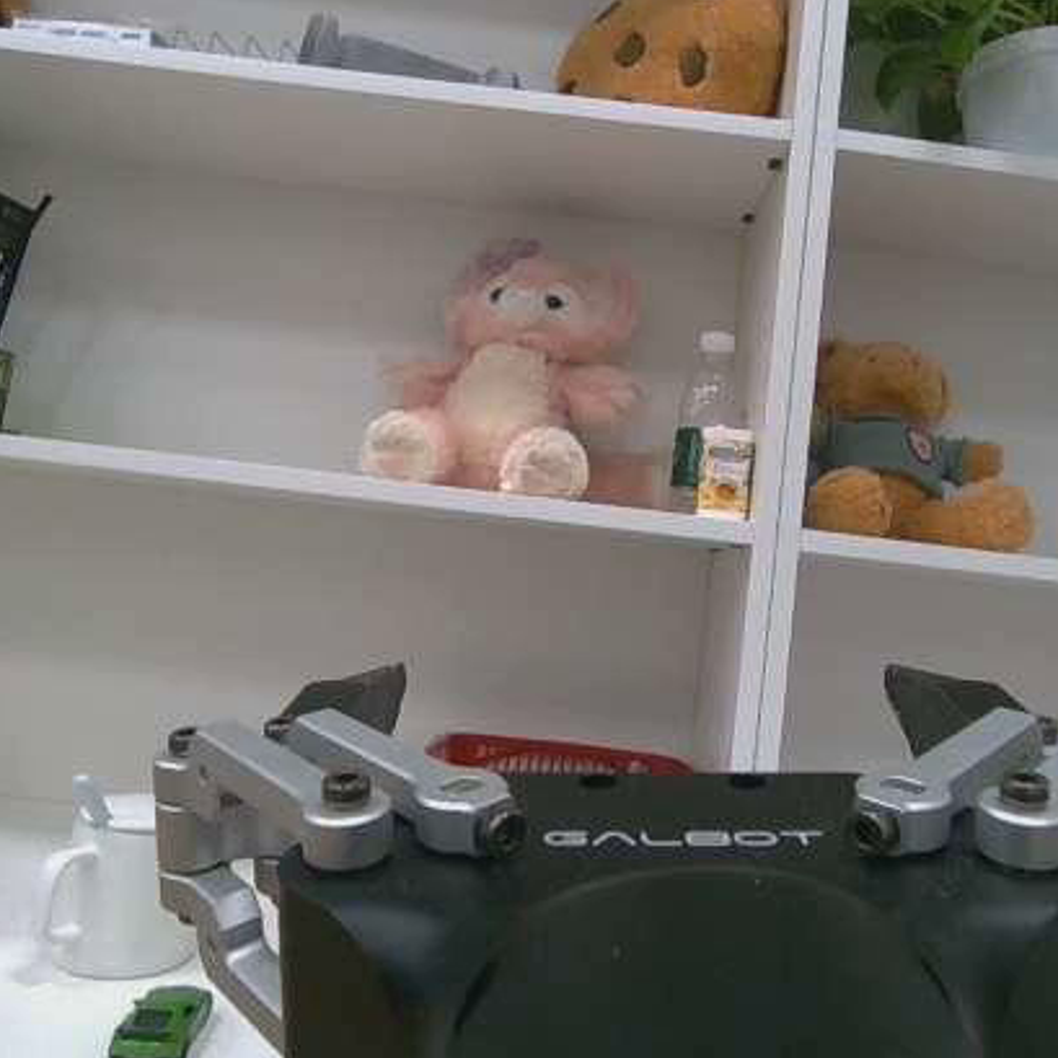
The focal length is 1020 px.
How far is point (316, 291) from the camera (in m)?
1.07
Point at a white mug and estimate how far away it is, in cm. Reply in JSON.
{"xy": [115, 885], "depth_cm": 63.4}
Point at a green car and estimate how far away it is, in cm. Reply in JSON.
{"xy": [161, 1023], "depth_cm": 54.3}
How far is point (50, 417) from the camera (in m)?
1.05
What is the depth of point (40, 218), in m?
1.07
